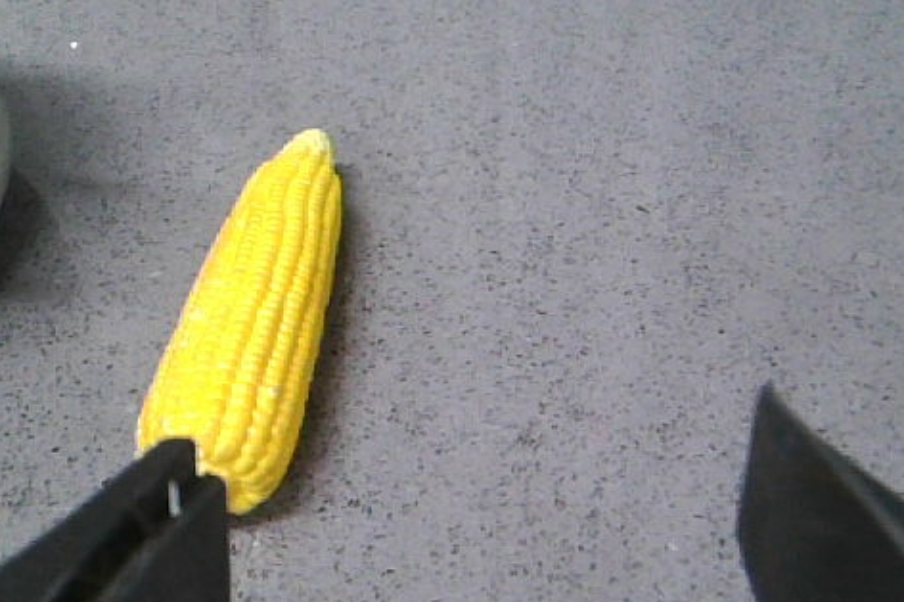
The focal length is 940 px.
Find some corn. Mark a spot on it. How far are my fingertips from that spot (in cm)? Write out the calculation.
Where the fingertips would meet: at (483, 497), depth ≈ 11.7 cm
Corn: at (228, 390), depth ≈ 29.7 cm
Ahead = object depth − fingertip depth = 29.7 − 11.7 = 18.0 cm
Right of the fingertips ≈ -7.6 cm
Down from the fingertips ≈ 1.6 cm
Total distance = √(ahead² + right² + down²) = √(18.0² + (-7.6)² + 1.6²) = 19.6 cm
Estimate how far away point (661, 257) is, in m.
0.401
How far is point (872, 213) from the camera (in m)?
0.418
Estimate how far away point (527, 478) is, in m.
0.325
